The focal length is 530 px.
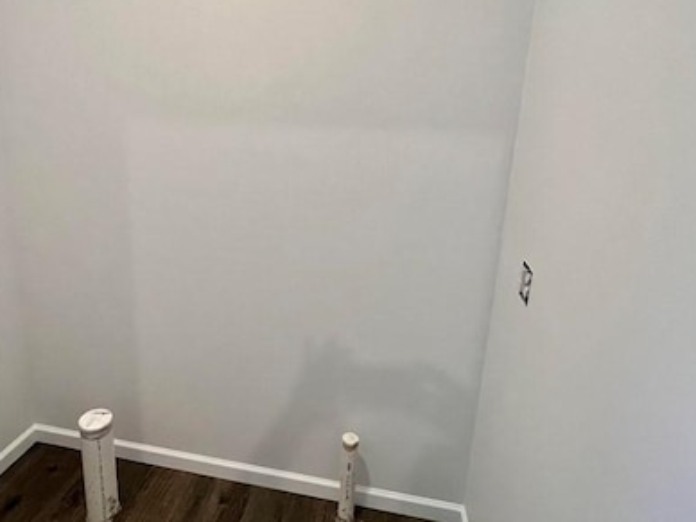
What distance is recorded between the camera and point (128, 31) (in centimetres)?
162

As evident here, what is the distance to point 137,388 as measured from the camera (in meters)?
2.08

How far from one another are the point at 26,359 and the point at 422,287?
5.41 feet

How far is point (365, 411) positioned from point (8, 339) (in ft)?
4.67

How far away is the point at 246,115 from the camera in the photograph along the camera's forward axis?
5.48 feet

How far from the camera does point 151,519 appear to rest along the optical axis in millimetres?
1935

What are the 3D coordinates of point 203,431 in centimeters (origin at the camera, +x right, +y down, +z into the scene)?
(-59, 68, 211)

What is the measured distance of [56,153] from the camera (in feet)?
5.87

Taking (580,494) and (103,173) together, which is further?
(103,173)

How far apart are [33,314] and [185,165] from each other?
95cm

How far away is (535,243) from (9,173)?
1.82 metres

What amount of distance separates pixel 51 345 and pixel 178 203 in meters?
0.87

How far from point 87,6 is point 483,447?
1953 millimetres

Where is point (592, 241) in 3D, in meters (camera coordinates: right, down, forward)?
(0.45, -0.04, 1.05)

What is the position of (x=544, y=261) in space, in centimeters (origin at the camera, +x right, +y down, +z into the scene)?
(46, -1, 132)

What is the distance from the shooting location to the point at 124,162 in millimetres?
1766

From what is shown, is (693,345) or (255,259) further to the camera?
(255,259)

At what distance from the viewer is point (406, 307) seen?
184 cm

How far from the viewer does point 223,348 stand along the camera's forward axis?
1970 mm

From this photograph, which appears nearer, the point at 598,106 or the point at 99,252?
the point at 598,106

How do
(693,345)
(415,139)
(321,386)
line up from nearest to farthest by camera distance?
(693,345) → (415,139) → (321,386)

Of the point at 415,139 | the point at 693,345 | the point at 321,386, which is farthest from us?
the point at 321,386

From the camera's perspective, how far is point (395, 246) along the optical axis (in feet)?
5.80
